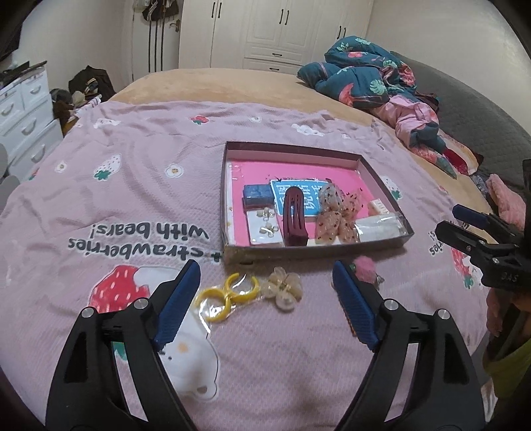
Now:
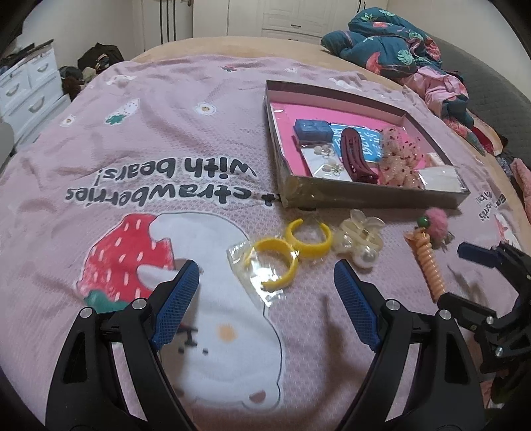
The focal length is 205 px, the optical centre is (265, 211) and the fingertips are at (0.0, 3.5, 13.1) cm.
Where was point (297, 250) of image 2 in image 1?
[230, 298]
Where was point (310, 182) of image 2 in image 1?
[242, 249]
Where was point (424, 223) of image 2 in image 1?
[352, 270]
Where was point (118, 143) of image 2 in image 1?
[106, 201]
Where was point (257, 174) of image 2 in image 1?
[209, 236]
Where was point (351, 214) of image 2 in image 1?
[274, 270]
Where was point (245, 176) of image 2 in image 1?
[200, 239]
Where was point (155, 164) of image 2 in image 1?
[135, 226]
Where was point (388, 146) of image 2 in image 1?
[325, 203]
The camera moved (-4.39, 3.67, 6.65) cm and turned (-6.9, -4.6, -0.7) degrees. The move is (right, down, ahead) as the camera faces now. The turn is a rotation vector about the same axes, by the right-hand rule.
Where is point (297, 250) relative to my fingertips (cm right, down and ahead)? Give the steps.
In image 1: (230, 298)
Lens distortion: too large to triangulate
Estimated depth ≈ 14.4 cm
Right of the camera = (x − centre x) × depth ÷ focal length = (297 − 265) × 14.4 ÷ 205 = 2.2 cm
Down from the camera = (y − centre y) × depth ÷ focal length = (250 − 211) × 14.4 ÷ 205 = 2.7 cm
Offset = (right, down, depth) − fingertips = (2.2, 2.7, 14.4) − (0.0, 3.5, 13.1) = (2.2, -0.8, 1.3) cm
If I closed now, would that point be between the fingertips? maybe
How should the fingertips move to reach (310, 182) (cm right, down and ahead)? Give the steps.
In image 1: (242, 249)
Lens distortion: small
Without the rotation = (242, 249) rotated by (6.9, 4.6, 0.7) degrees = (258, 224)
Shift in x = 258 − 310 = -52 px
Pixels from centre = 258 − 265 = -7 px
Depth = (focal length × move right − pixels from centre × move ahead) ÷ shift = (205 × (-4.39) − (-7) × 6.65) ÷ (-52) = (-899.95 − (-46.55)) ÷ (-52) = -853.4 ÷ (-52) = 16.4 cm
Right of the camera = (x − centre x) × depth ÷ focal length = (310 − 265) × 16.4 ÷ 205 = 3.6 cm
Down from the camera = (y − centre y) × depth ÷ focal length = (182 − 211) × 16.4 ÷ 205 = -2.3 cm
Offset = (right, down, depth) − fingertips = (3.6, -2.3, 16.4) − (0.0, 3.5, 13.1) = (3.6, -5.8, 3.3) cm
If I closed now, would that point be between the fingertips? no
